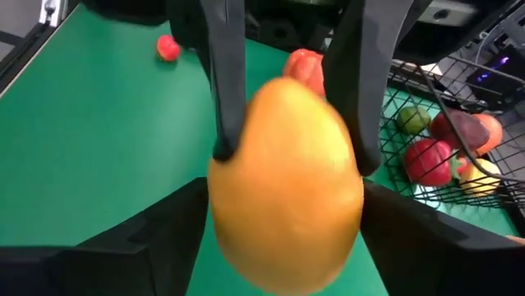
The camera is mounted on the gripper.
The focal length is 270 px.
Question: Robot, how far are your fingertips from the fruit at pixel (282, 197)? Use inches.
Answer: 1.3

